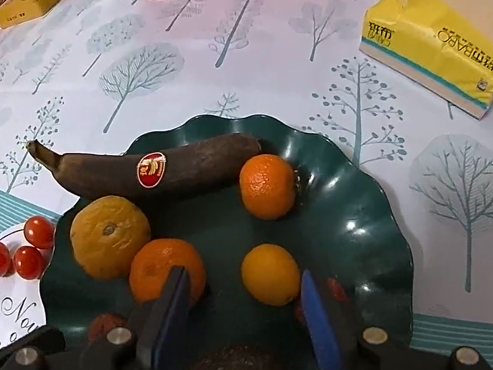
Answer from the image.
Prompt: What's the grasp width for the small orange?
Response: 3.1 centimetres.

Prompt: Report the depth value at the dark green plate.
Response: 19.4 centimetres.

